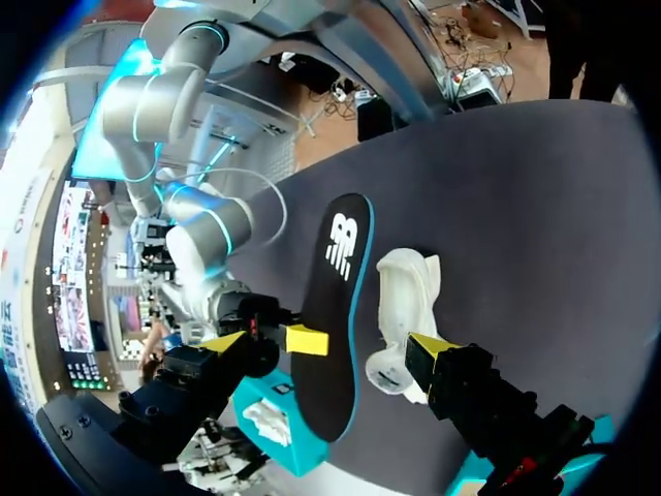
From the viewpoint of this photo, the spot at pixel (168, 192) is 43.8 cm away.
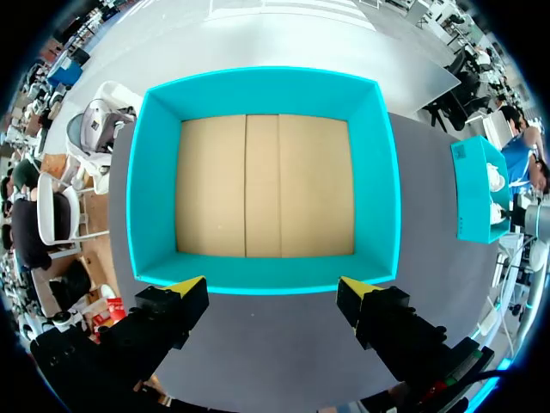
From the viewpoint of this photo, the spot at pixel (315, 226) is 33.2 cm away.
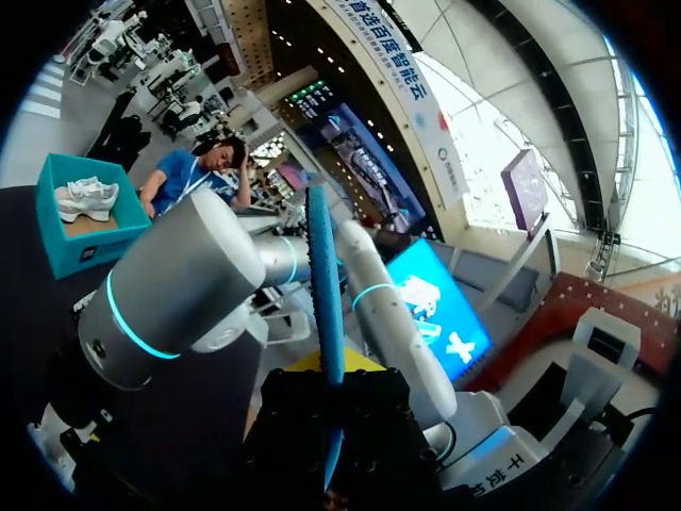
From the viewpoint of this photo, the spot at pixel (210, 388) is 51.1 cm away.
